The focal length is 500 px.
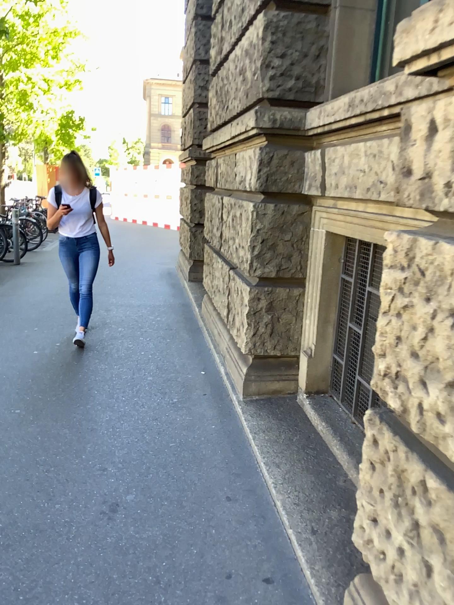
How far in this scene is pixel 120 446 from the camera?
2.72 metres

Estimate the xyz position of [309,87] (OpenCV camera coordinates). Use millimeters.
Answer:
(458, -1195, 2816)

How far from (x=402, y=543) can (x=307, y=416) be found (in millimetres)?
1681

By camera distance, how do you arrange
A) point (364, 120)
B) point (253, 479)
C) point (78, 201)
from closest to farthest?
point (364, 120) < point (253, 479) < point (78, 201)

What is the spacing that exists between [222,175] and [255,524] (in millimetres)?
2508

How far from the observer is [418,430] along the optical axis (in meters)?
1.17

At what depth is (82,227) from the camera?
436cm

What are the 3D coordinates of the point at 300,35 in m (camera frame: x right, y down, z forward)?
(0.40, -1.46, 2.77)

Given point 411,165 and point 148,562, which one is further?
point 148,562

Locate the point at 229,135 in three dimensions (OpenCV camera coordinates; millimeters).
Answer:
(10, -1136, 3439)

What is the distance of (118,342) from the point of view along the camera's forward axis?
4469 millimetres

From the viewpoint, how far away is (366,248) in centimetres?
261

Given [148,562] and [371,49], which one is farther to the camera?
[371,49]

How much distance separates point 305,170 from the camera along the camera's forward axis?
2.91 meters

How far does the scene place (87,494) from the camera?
2.31 meters

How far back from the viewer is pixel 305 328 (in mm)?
3049

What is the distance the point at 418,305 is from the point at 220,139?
2.85m

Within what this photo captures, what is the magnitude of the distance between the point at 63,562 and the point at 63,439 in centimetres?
95

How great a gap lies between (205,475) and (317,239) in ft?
4.73

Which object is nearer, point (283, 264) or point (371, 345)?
point (371, 345)

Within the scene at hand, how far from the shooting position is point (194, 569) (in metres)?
1.87

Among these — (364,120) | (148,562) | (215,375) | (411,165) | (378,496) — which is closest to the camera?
(411,165)

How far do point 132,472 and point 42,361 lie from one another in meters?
1.84
